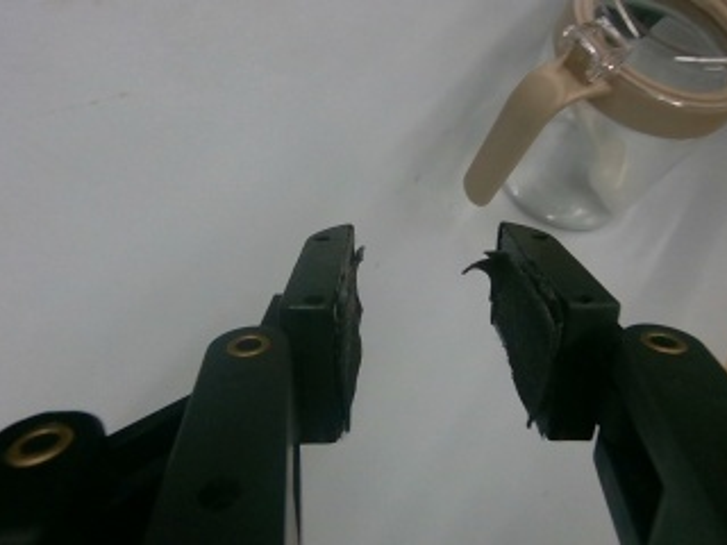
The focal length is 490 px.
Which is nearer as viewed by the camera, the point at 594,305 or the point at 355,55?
the point at 594,305

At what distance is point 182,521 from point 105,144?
23.6cm

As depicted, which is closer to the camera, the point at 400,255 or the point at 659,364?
the point at 659,364

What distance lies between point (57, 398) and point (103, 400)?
16mm

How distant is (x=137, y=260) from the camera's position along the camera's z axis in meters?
0.219

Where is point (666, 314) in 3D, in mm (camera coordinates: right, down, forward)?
(152, 21, 237)

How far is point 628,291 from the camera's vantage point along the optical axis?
0.240 m

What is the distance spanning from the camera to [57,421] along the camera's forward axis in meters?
0.064

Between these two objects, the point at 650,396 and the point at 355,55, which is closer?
the point at 650,396

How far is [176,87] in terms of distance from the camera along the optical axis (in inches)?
10.26

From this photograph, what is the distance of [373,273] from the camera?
0.229 m

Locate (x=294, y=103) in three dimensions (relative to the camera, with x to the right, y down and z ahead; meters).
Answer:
(-0.036, -0.090, 0.265)

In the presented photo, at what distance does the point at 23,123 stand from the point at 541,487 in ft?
0.939

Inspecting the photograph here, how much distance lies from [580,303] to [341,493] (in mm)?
146

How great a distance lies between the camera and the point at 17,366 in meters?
0.196

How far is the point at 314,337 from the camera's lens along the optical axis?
80 millimetres

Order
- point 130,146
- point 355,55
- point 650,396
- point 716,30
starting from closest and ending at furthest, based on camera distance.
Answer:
1. point 650,396
2. point 716,30
3. point 130,146
4. point 355,55

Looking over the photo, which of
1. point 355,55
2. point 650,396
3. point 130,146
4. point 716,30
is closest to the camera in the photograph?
point 650,396

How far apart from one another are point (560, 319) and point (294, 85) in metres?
0.233

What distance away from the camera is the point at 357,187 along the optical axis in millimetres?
247

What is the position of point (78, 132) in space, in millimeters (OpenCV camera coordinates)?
(-136, -67, 242)

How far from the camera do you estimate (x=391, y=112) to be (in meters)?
0.270

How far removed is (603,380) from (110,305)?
0.641 ft
